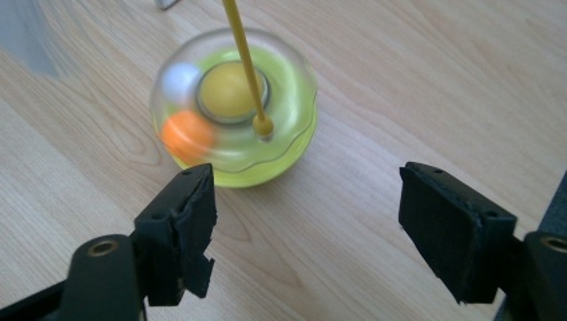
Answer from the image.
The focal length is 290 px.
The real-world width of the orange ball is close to 25mm.
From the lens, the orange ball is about 142mm away.
